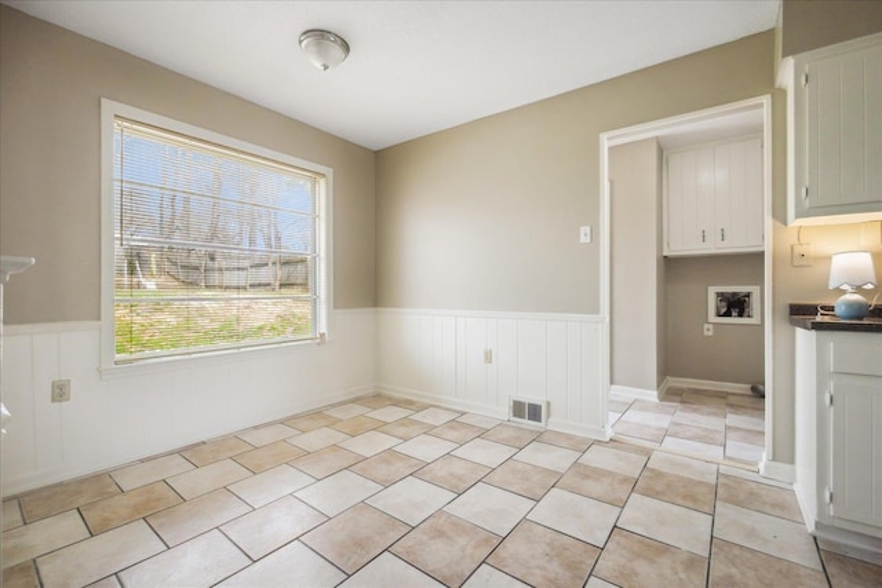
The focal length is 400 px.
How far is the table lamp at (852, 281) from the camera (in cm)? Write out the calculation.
Edge pixels: (852, 251), (852, 320)
Actual size ~ 33.7 cm
Apparent size = 320 - 251 = 69 px
Distance from the camera = focal length * actual size / apparent size = 400 * 33.7 / 69 = 195.4 cm
